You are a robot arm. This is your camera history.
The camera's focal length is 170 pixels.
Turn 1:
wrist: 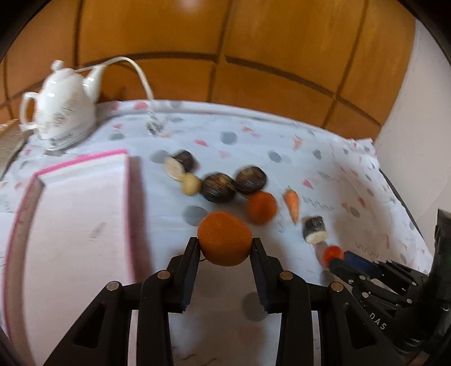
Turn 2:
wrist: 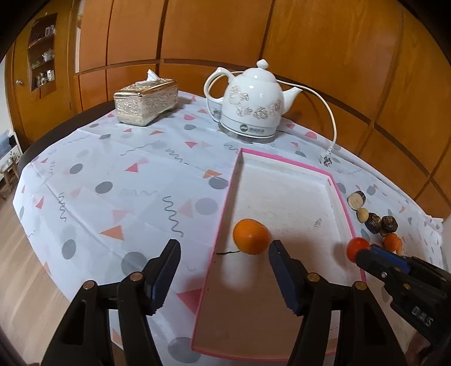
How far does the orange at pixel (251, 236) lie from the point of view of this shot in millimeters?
167
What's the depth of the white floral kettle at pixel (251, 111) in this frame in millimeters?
336
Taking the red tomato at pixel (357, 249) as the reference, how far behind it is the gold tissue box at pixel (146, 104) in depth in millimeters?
228
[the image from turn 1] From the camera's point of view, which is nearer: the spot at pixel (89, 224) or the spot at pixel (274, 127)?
spot at pixel (89, 224)
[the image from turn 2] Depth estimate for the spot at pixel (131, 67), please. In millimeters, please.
510
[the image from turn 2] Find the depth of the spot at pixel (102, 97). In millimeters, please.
663
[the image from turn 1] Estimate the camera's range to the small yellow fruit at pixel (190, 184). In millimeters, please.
208
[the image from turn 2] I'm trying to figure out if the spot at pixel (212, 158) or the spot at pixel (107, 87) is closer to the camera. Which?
spot at pixel (212, 158)
